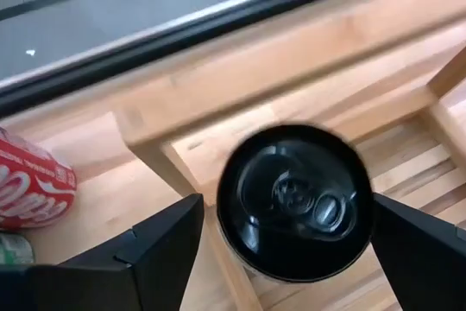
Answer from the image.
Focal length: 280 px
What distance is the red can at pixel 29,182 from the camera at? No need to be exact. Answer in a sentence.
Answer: In camera coordinates, the red can at pixel 29,182 has a depth of 7 inches.
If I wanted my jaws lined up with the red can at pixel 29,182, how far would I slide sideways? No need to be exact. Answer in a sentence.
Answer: Centering the tool tip on the red can at pixel 29,182 calls for a sideways translation of 6 inches to the left.
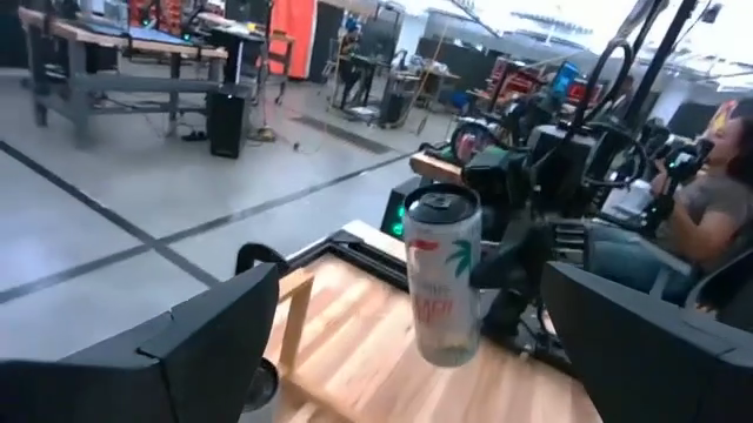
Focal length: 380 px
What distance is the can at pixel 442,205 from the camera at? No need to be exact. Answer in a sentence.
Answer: In camera coordinates, the can at pixel 442,205 has a depth of 11 inches.
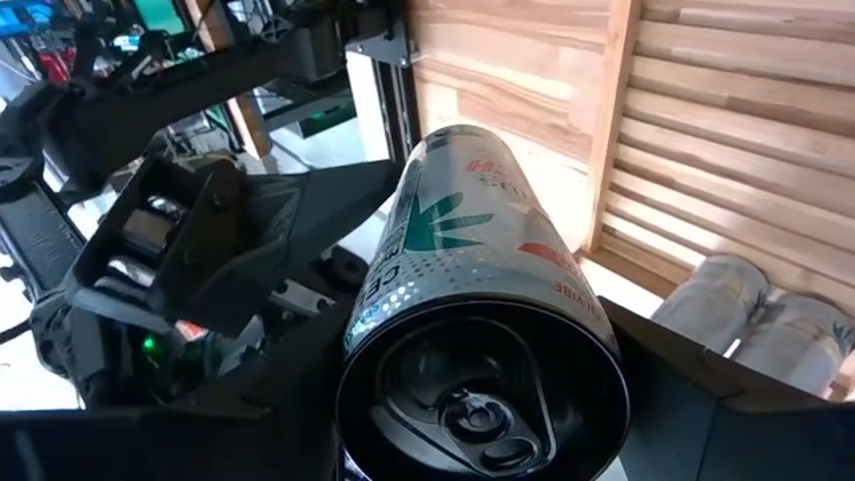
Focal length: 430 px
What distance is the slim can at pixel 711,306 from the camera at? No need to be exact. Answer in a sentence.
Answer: In camera coordinates, the slim can at pixel 711,306 has a depth of 13 inches.
